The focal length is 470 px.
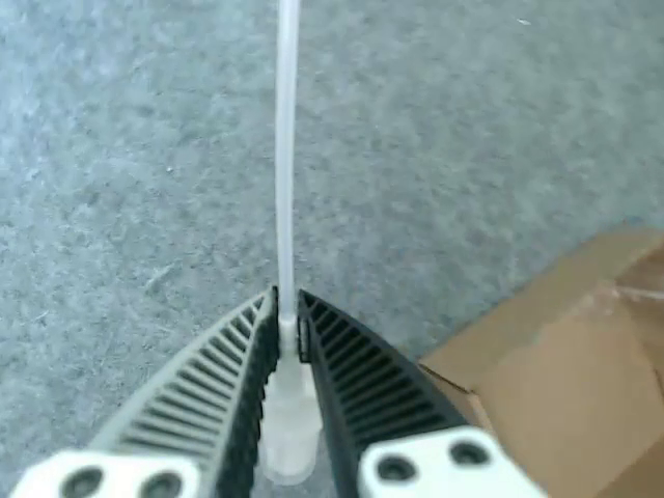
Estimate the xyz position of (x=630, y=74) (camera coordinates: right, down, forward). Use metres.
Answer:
(0.190, -0.113, 0.297)

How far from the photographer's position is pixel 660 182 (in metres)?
0.303

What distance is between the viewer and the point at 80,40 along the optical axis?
8.42 inches

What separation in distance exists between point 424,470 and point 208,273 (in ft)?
0.568

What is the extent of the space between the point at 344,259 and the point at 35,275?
14.3 centimetres

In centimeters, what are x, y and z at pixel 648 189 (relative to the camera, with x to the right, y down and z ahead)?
(20.4, -4.0, 30.1)

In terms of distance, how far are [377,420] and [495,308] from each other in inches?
7.89

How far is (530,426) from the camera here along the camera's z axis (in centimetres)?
27.5

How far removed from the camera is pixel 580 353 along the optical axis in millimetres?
283

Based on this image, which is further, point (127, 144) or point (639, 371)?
point (639, 371)

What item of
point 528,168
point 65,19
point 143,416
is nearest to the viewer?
point 143,416

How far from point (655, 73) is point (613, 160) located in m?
0.069

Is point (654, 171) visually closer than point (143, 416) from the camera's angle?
No

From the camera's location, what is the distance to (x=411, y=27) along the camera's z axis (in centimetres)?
25.8

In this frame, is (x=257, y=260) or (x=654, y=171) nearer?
(x=257, y=260)

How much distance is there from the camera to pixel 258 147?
9.22 inches

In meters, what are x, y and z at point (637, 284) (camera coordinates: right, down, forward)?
(0.190, 0.020, 0.292)

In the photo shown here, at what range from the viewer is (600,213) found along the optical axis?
290mm

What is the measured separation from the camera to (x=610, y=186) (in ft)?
0.958

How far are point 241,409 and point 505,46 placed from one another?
0.264 metres

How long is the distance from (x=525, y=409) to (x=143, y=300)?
21.9 cm

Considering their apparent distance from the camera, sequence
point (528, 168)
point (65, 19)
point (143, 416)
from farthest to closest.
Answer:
point (528, 168), point (65, 19), point (143, 416)

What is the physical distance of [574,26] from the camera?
286mm
